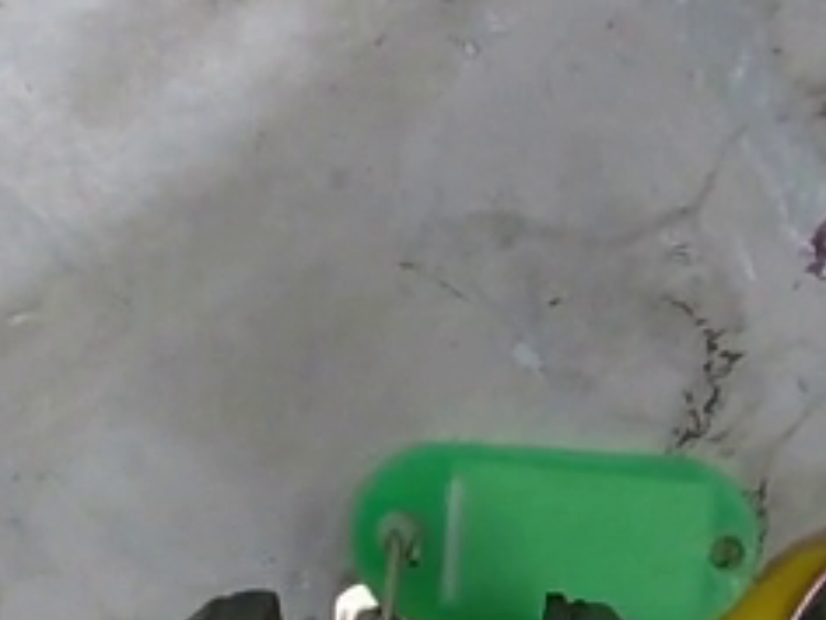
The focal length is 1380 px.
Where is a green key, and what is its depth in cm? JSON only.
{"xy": [645, 537], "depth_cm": 16.2}
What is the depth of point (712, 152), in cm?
15.4
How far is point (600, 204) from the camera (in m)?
0.15
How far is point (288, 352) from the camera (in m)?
0.16
